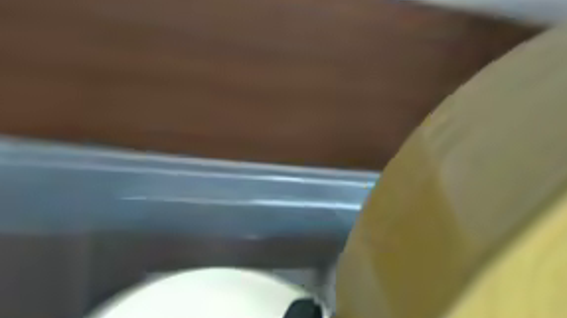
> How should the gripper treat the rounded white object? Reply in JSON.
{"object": "rounded white object", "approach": "slow", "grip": "gentle", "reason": "its curved surface may slip"}
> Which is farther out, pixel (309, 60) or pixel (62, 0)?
pixel (309, 60)
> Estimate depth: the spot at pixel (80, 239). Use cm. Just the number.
42.3
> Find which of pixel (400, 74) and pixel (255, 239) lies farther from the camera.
pixel (400, 74)
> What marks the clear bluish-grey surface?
Bright, pale streaks like reflections run across it.
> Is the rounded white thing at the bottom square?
No, the white thing at the bottom has a curved, rounded edge.
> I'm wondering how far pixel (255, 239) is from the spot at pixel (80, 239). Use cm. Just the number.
11.9
